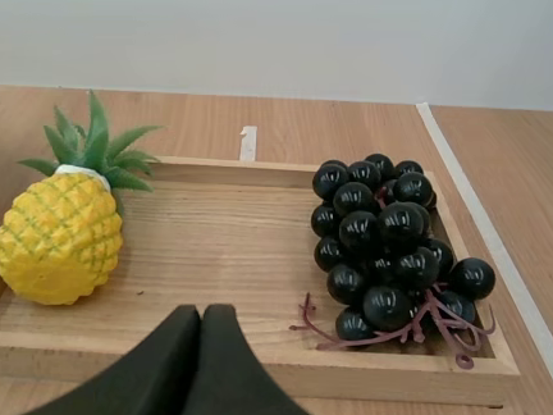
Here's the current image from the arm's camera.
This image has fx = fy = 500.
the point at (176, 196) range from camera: 13.0 inches
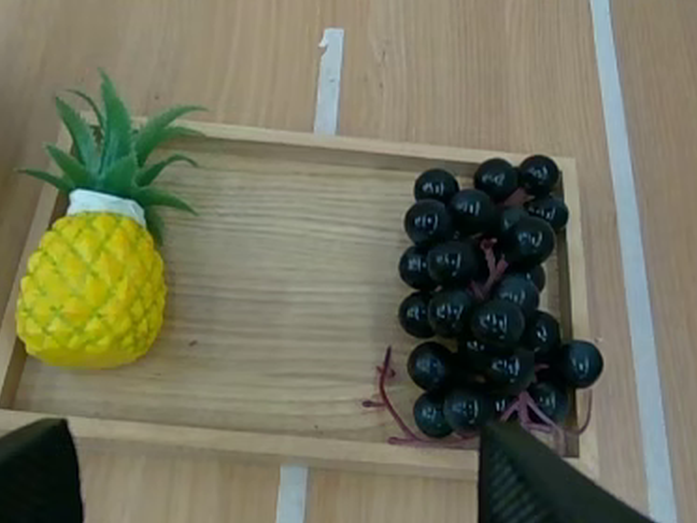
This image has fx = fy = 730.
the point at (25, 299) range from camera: 11.2 inches
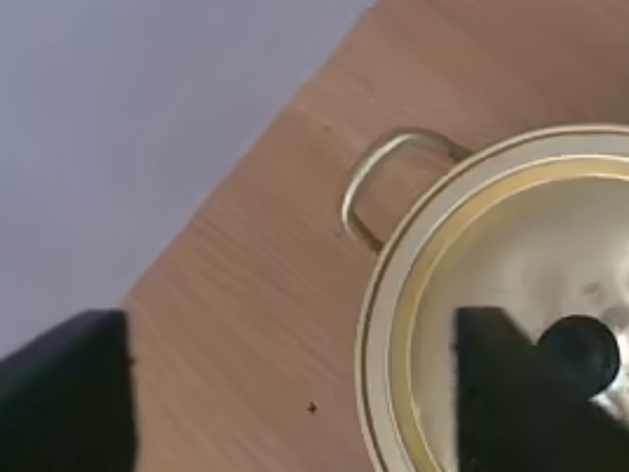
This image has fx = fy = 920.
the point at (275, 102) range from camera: 18.0 inches
